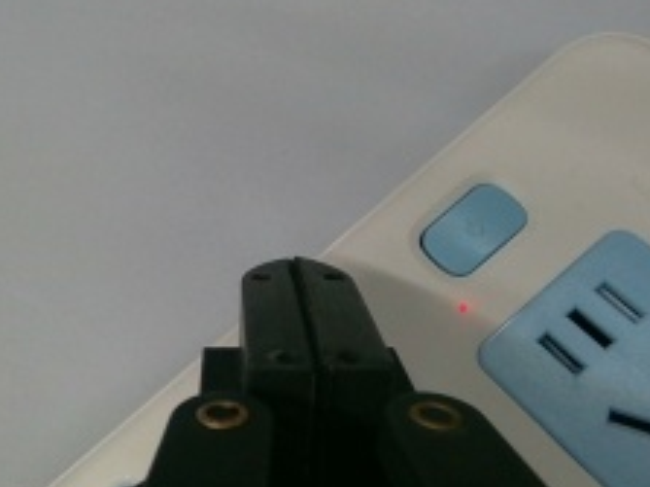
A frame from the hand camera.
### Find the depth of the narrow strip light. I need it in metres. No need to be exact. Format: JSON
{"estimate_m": null}

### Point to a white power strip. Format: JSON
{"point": [631, 208]}

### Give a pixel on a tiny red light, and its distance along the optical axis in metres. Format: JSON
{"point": [461, 307], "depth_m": 0.11}

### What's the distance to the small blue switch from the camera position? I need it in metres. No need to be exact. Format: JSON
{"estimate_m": 0.12}

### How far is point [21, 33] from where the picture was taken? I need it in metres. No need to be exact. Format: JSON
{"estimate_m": 0.19}

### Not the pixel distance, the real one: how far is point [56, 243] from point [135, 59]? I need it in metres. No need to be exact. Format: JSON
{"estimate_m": 0.06}

